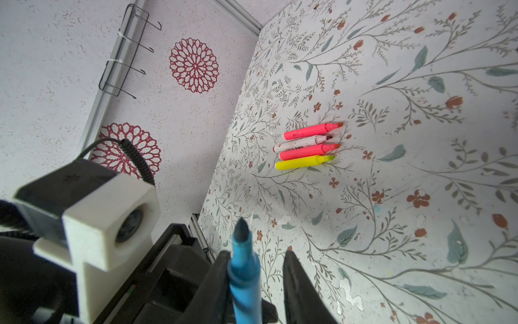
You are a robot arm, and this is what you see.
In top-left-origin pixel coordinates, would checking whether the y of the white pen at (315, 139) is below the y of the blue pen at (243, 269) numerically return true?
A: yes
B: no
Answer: A
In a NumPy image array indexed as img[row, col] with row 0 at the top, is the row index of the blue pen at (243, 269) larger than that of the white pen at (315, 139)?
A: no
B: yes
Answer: B
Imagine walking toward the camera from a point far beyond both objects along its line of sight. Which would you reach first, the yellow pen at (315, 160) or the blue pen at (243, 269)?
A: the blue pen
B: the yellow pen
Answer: B
